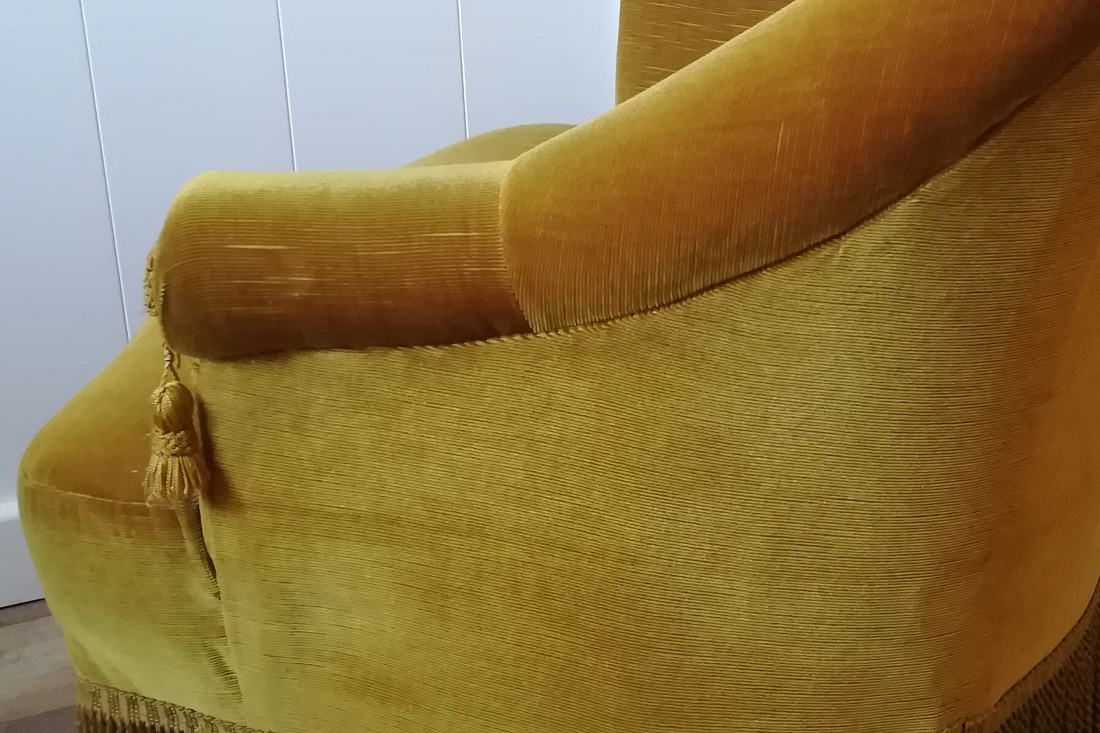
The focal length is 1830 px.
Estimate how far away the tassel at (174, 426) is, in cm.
86.7
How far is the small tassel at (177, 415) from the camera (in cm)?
86.7
